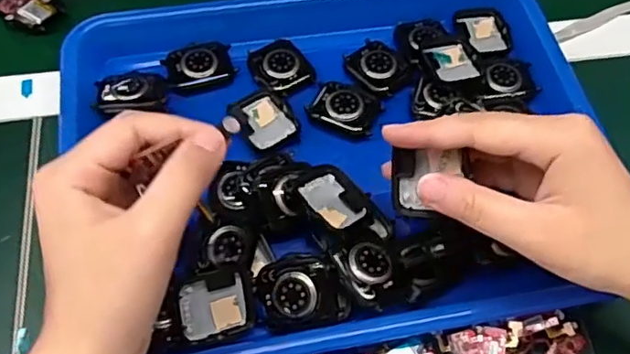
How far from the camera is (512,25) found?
1.398 ft

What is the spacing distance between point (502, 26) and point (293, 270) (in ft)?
0.81

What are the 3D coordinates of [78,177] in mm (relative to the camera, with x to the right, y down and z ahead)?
(-94, 0, 236)

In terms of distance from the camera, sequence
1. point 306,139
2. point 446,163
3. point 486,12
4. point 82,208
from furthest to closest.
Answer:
point 486,12 > point 306,139 > point 446,163 > point 82,208

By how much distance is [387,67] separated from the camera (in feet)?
1.32

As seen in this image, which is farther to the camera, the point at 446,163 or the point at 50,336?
the point at 446,163

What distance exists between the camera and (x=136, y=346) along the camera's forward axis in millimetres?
247

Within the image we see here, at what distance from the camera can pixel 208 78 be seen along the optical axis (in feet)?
1.30

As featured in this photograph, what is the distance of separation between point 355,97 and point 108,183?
190 mm

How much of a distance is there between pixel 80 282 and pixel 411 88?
9.94 inches

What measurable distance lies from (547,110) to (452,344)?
181 millimetres

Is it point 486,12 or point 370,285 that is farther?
point 486,12

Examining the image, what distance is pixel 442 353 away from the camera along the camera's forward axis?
1.004ft

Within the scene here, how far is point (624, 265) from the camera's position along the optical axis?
0.25 m

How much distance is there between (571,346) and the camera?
0.33 meters

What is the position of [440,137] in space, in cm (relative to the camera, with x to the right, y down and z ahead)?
(5.7, -1.8, 27.1)

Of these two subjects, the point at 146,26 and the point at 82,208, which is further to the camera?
the point at 146,26

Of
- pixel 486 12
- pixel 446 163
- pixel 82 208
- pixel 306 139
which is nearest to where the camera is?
pixel 82 208

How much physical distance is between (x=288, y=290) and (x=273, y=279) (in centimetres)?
1.0

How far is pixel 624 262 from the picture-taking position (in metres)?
0.25

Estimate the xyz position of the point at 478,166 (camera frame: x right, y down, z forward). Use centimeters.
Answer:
(8.7, -0.6, 31.4)

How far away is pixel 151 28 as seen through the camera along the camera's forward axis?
411mm

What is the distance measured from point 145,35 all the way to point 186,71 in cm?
4.3
